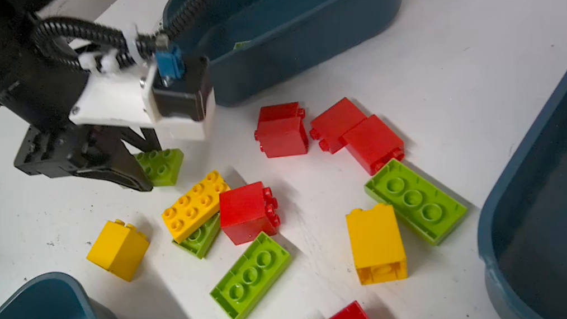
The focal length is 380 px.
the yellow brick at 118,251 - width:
0.044 meters.
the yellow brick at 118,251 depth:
0.335 meters.
